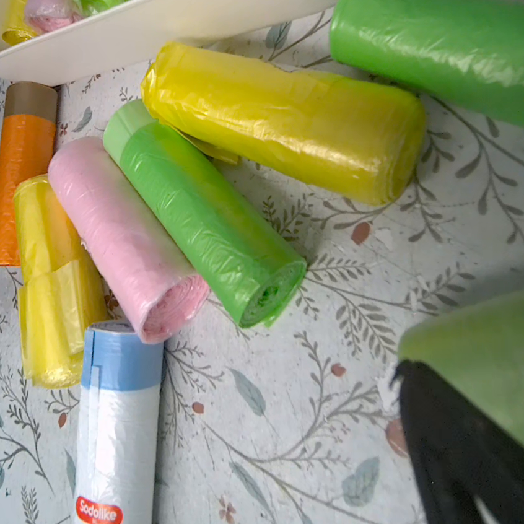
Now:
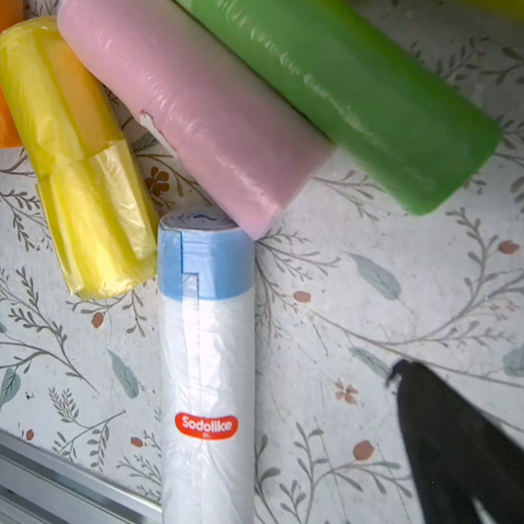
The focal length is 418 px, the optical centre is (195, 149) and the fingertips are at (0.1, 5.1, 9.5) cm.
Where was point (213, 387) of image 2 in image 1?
[104, 474]
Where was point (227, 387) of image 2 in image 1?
[115, 476]
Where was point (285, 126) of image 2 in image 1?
[160, 252]
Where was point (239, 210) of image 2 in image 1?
[129, 315]
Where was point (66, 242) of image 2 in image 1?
[28, 335]
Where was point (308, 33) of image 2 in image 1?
[174, 188]
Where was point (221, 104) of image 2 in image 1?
[121, 235]
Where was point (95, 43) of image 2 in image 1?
[63, 192]
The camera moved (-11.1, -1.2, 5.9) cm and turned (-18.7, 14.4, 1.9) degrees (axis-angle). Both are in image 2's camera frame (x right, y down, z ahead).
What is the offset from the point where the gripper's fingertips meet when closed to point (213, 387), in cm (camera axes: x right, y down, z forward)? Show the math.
Match in image 1: (104, 474)
Lens distortion: small
With the camera's turn undone = (104, 474) rotated by (18.7, -14.4, -1.9) degrees = (20, 314)
Shift in x = 20 − 213 = -193 px
Pixels from centre = 20 − 195 = -175 px
Depth = (focal length × move right − pixels from centre × move ahead) / shift = (418 × (-11.1) − (-175) × 5.9) / (-193) = (-4639.8 − (-1032.5)) / (-193) = -3607.3 / (-193) = 18.7 cm
Right of the camera ≈ 0.8 cm
Down from the camera ≈ 10.0 cm
Offset = (right, down, depth) − fingertips = (0.8, 10.0, 18.7) − (0.1, 5.1, 9.5) = (0.7, 4.9, 9.2) cm
Between the fingers? no
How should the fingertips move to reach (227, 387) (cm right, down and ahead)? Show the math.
Match in image 1: (115, 476)
Lens distortion: small
With the camera's turn undone = (115, 476) rotated by (18.7, -14.4, -1.9) degrees = (31, 314)
Shift in x = 31 − 227 = -196 px
Pixels from centre = 31 − 195 = -164 px
Depth = (focal length × move right − pixels from centre × move ahead) / shift = (418 × (-11.1) − (-164) × 5.9) / (-196) = (-4639.8 − (-967.6)) / (-196) = -3672.2 / (-196) = 18.7 cm
Right of the camera ≈ 1.4 cm
Down from the camera ≈ 10.0 cm
Offset = (right, down, depth) − fingertips = (1.4, 10.0, 18.7) − (0.1, 5.1, 9.5) = (1.3, 4.9, 9.2) cm
Between the fingers? no
